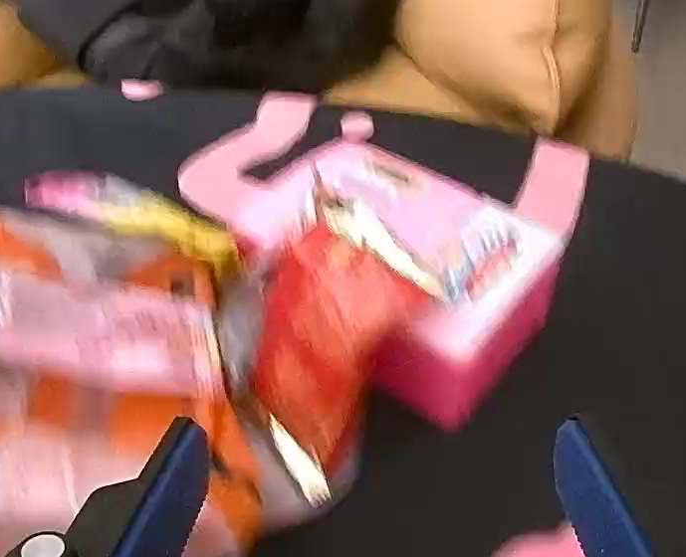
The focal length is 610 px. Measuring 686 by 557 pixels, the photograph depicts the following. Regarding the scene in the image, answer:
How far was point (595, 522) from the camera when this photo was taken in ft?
0.289

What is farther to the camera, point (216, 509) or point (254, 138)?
point (254, 138)

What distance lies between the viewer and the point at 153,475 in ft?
0.299

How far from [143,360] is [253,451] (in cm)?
4.8

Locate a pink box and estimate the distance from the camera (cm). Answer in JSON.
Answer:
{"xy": [470, 289], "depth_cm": 20.4}

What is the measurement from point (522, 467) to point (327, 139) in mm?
224

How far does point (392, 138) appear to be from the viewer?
354mm

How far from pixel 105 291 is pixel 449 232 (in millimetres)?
124

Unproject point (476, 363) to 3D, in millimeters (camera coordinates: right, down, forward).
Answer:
(43, 28, 195)

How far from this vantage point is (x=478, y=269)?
21.0cm

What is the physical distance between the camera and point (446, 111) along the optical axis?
413mm

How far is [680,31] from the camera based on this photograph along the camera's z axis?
73.64 inches

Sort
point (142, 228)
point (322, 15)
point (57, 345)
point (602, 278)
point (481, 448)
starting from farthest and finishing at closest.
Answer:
point (322, 15) > point (602, 278) > point (142, 228) > point (481, 448) > point (57, 345)

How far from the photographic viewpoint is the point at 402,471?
0.679 ft

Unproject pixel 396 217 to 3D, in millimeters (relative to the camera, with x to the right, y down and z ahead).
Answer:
(20, -23, 227)

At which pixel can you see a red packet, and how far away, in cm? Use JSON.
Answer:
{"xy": [321, 338], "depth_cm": 18.4}

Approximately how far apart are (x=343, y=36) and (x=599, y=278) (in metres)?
0.293

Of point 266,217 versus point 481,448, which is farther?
point 266,217

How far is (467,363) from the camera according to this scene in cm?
18.9
